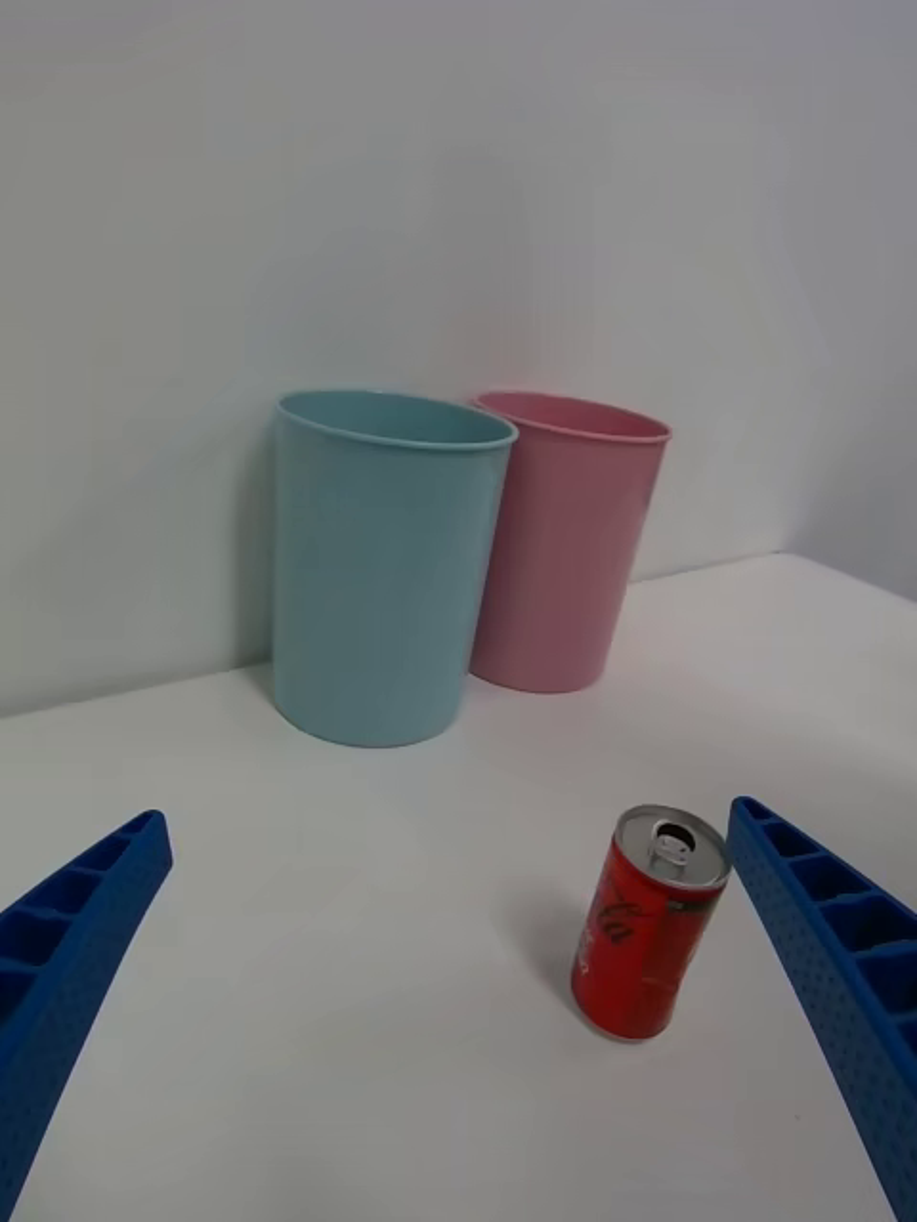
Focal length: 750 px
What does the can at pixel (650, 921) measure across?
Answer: approximately 1.9 inches
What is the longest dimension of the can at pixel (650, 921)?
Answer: approximately 4.3 inches
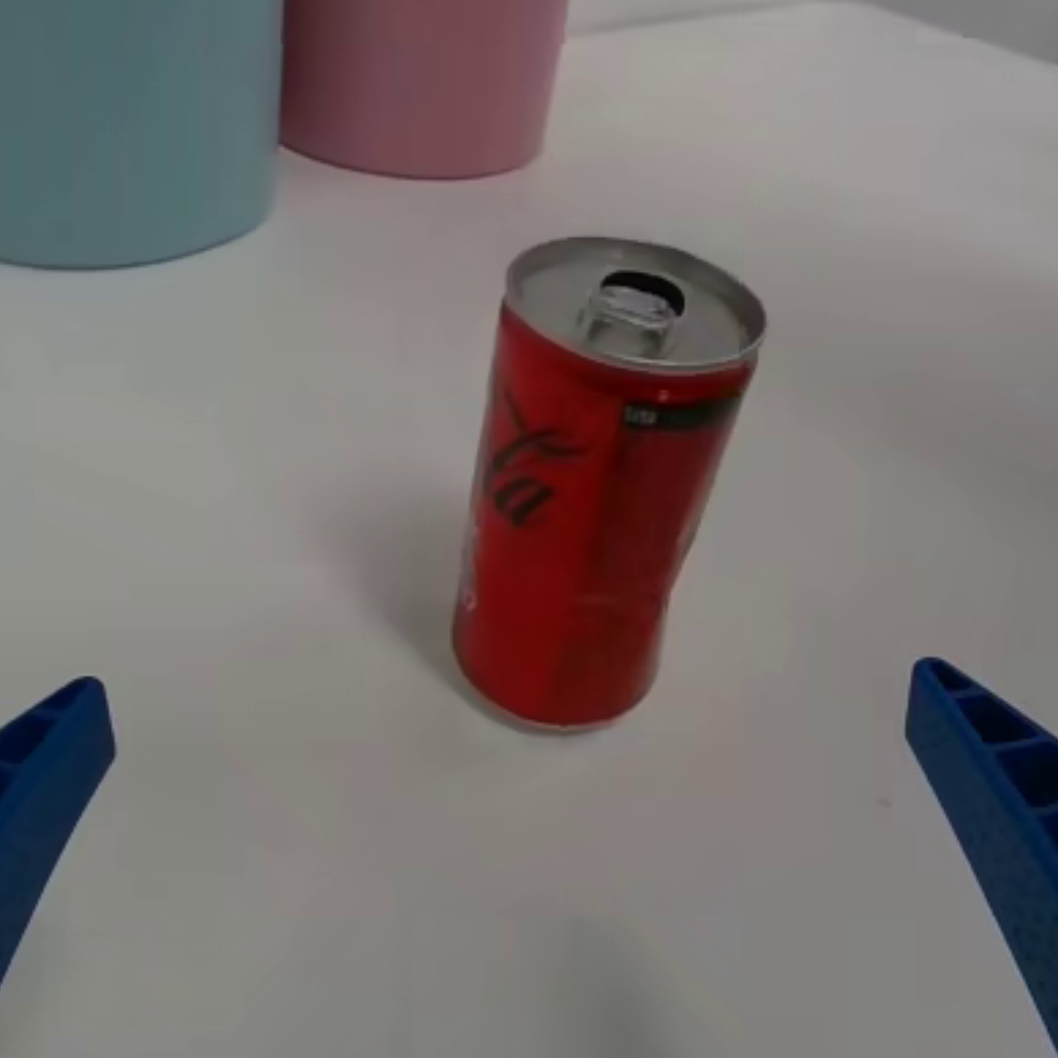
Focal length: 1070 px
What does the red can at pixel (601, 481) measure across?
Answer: approximately 1.9 inches
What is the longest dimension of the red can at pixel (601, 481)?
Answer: approximately 4.4 inches
